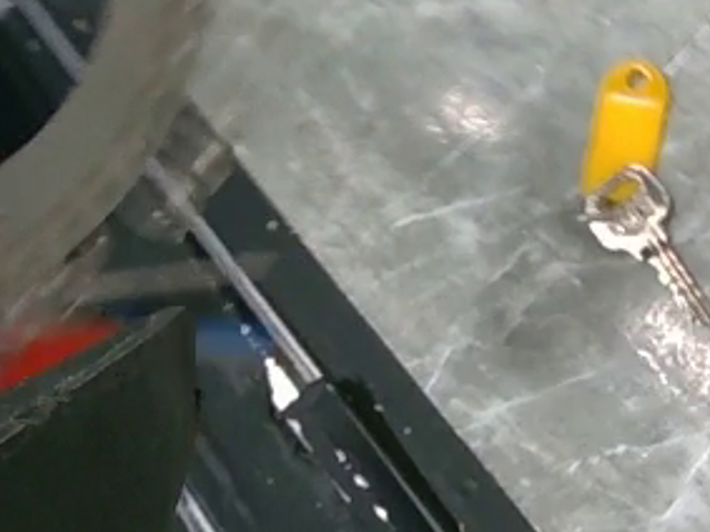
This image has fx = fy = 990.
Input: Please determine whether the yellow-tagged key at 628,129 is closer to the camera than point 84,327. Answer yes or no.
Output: Yes.
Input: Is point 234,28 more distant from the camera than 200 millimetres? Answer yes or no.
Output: Yes.
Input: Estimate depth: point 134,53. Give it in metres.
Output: Approximately 0.196 metres.
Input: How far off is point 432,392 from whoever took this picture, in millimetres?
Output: Approximately 333 millimetres.
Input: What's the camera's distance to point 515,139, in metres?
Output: Approximately 0.317 metres.
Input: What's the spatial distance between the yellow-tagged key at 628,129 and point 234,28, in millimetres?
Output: Approximately 172 millimetres.
